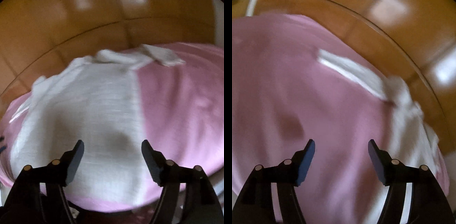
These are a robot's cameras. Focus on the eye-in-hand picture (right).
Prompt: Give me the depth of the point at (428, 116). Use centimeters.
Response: 54 cm

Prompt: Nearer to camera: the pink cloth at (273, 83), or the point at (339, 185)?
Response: the point at (339, 185)

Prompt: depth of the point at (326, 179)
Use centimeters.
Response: 13 cm

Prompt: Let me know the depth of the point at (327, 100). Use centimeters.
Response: 21 cm

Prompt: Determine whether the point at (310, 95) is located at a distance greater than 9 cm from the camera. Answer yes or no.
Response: yes

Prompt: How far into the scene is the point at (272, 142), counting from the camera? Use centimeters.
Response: 12 cm

